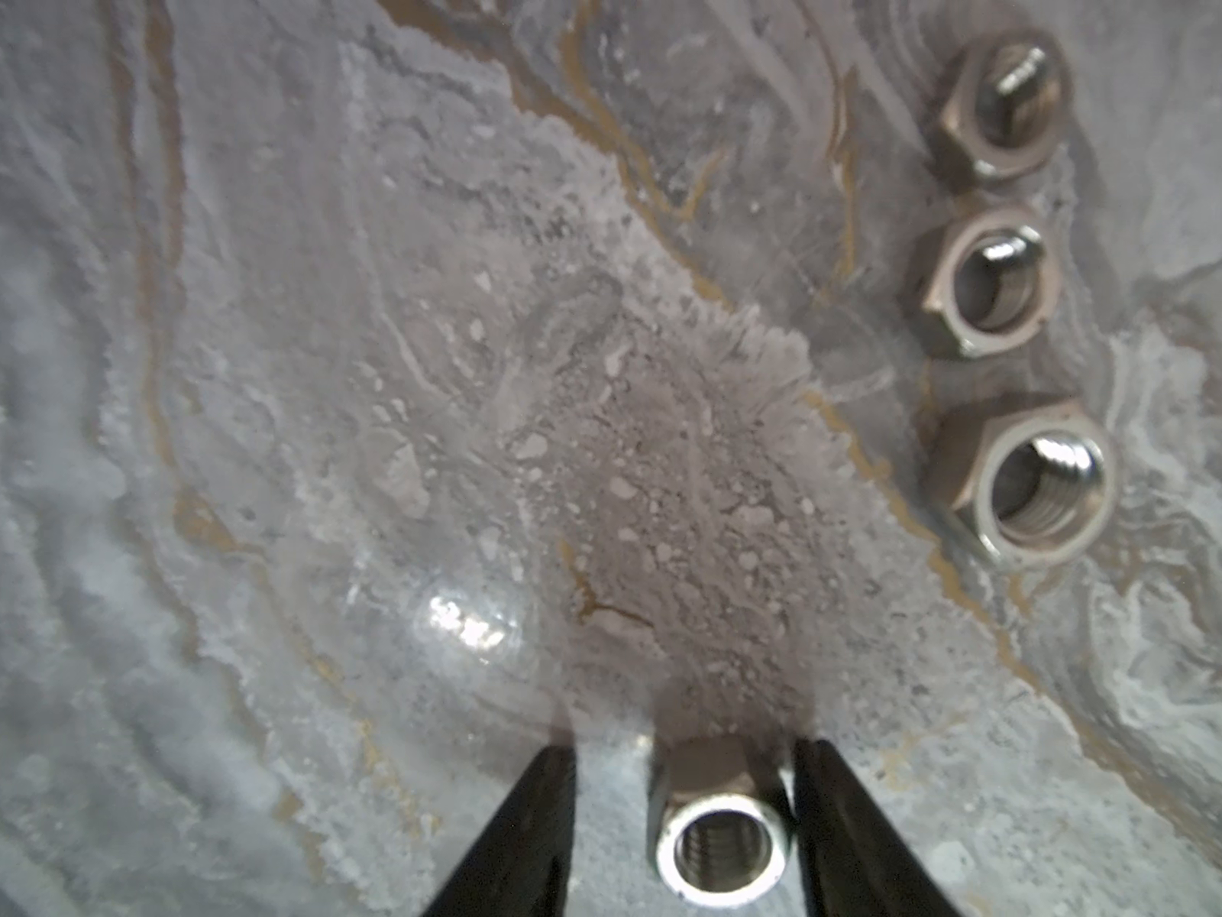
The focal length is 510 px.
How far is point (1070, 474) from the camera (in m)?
0.080
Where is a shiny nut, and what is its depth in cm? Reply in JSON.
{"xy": [990, 259], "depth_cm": 7.7}
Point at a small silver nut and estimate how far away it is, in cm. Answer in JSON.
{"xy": [1006, 109], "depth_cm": 7.4}
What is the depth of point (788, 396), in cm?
8.2
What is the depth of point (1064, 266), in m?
0.080
